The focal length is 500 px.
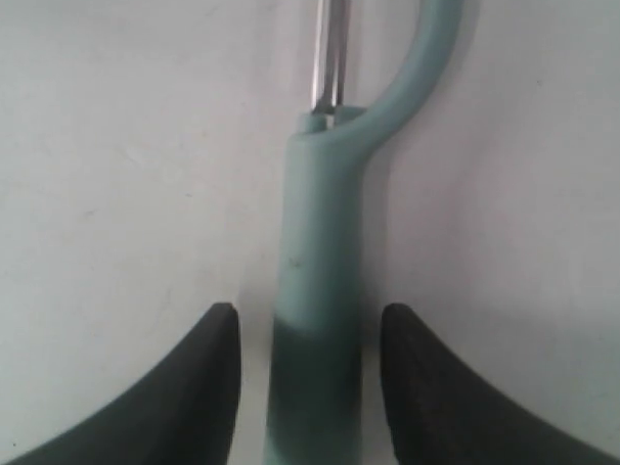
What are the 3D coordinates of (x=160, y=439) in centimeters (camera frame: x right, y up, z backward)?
(-2.0, -2.7, -6.7)

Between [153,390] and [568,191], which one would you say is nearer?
[153,390]

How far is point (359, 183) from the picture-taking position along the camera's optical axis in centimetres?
11.2

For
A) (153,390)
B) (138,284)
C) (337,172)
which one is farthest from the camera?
(138,284)

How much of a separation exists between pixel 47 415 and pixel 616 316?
0.15 m

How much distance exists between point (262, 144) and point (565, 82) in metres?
0.07

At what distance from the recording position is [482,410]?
0.250 ft

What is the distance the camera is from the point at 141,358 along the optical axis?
13.4cm

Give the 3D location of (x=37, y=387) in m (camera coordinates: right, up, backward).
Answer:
(-0.072, -0.041, -0.136)

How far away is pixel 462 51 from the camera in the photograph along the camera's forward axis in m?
0.11

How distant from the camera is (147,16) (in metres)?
0.11

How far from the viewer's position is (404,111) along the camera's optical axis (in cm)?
11.0

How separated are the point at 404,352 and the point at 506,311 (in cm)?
4.8

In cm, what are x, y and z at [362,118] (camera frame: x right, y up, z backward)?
(1.1, 2.4, -10.7)

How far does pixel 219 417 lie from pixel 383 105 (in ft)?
0.24

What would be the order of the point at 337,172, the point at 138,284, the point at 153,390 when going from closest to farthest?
the point at 153,390
the point at 337,172
the point at 138,284

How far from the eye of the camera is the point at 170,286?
129mm

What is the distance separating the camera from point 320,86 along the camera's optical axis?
11.5cm

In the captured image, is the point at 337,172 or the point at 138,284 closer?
the point at 337,172

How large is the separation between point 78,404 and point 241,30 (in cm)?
10.5

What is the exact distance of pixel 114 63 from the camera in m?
0.11

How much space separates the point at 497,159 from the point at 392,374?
0.06 metres
